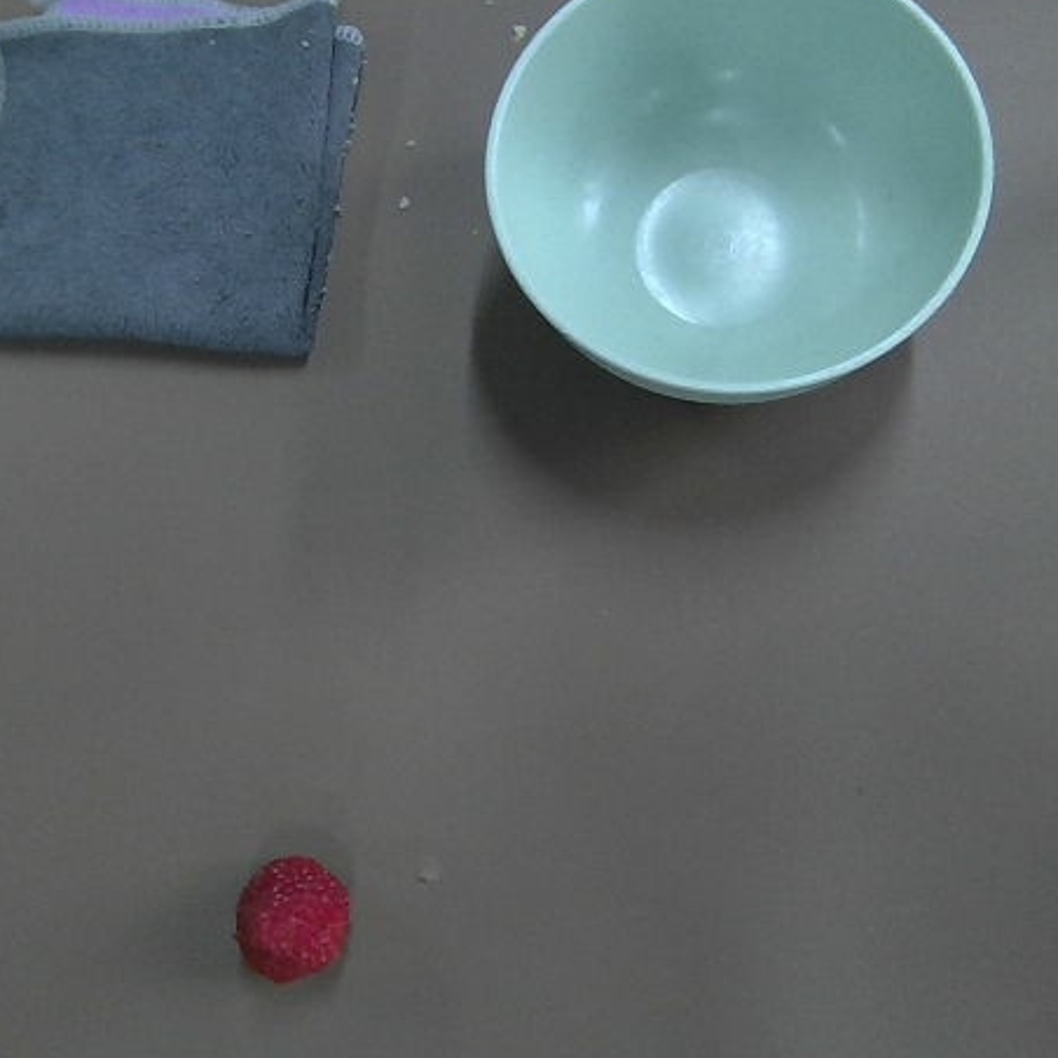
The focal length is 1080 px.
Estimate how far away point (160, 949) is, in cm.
31.2
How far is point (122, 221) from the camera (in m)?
0.354
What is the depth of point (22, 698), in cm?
33.3
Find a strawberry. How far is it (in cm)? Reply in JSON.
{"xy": [293, 904], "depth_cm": 28.5}
